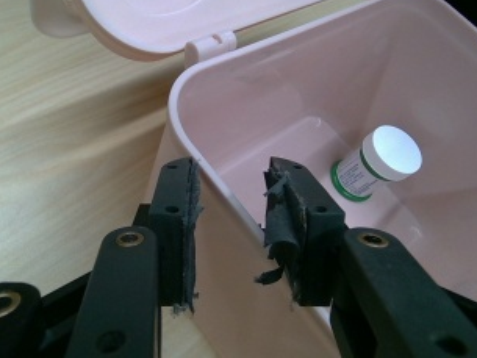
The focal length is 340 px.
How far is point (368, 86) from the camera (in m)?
0.267
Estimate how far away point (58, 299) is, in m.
0.063
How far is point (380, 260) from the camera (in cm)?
6.3
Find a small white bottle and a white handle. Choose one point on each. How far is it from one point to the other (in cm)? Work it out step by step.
Small white bottle: at (387, 160), depth ≈ 23.6 cm
White handle: at (57, 21), depth ≈ 15.9 cm
Offset in the image plane ≈ 20.7 cm
Depth offset = 23.6 - 15.9 = 7.7 cm
Straight-line distance = √(offset in the image plane² + depth offset²) = √(20.7² + 7.7²) = 22.1 cm
